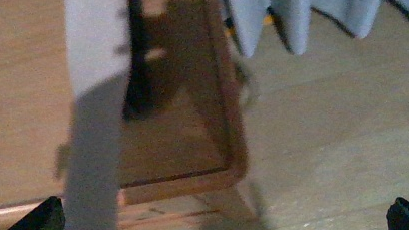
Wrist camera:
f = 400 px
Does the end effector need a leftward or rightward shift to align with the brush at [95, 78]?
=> From what I can see, left.
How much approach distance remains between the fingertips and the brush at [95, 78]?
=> Around 11 cm forward.
